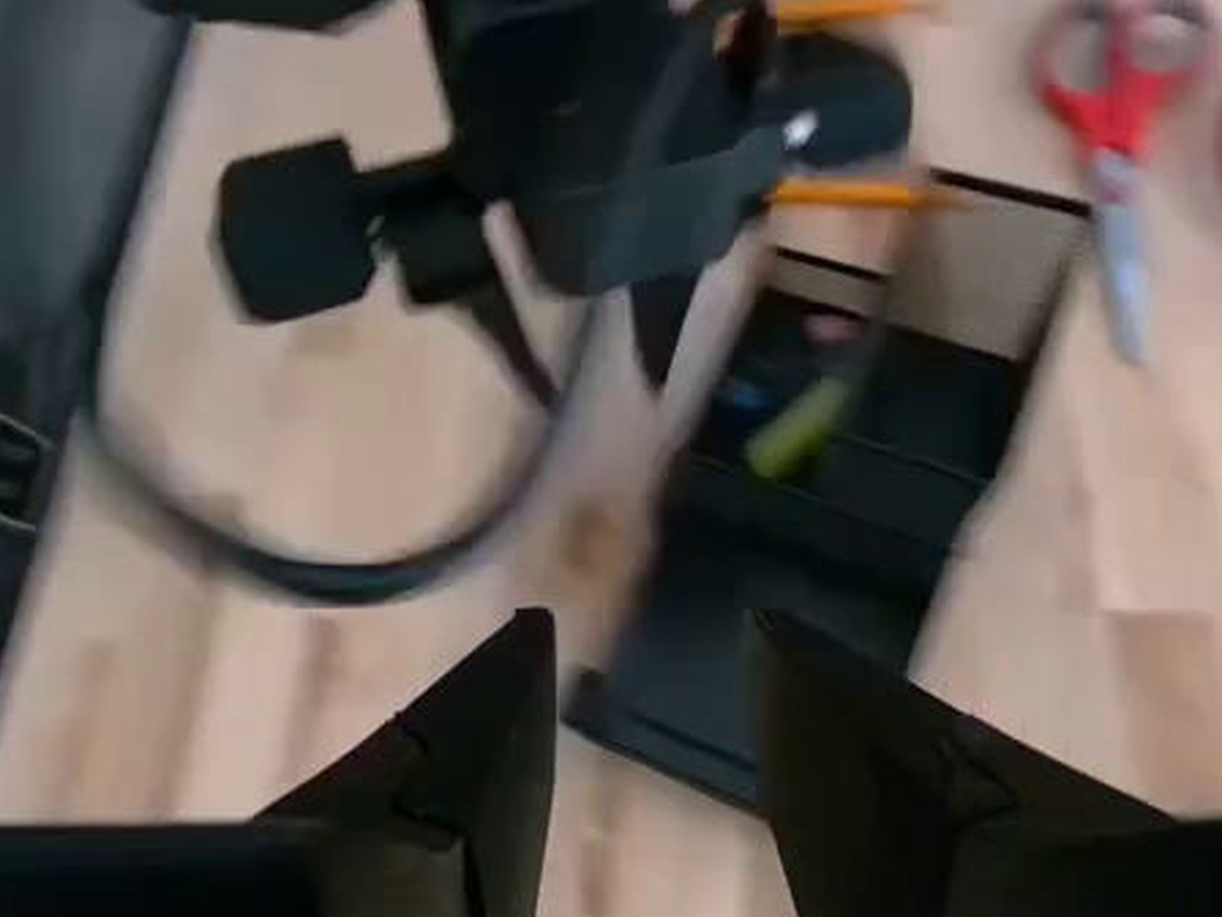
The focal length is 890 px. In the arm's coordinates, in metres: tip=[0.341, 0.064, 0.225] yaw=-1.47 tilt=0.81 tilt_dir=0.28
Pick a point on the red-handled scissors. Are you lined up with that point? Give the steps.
Red-handled scissors: pixel (1125, 47)
Going straight down, the gripper lands at: (723, 814)
Offset right in the picture ≈ 0.203 m
Offset up in the picture ≈ 0.323 m
Picture right, in the arm's axes = (cos(yaw), sin(yaw)) = (cos(-1.47), sin(-1.47)) = (0.101, -0.995)
Picture up, in the arm's axes = (-sin(yaw), cos(yaw)) = (0.995, 0.101)
Move = offset right * picture right + offset up * picture up = 0.203 * (0.101, -0.995) + 0.323 * (0.995, 0.101) = (0.342, -0.169) m
Goal = tip + move = (0.341, 0.064) + (0.342, -0.169) = (0.683, -0.105) m
Distance to move = sqrt(0.342^2 + (-0.169)^2) = 0.381 m
Lined up (within 0.02 m)? 0.381 >= 0.02, so no
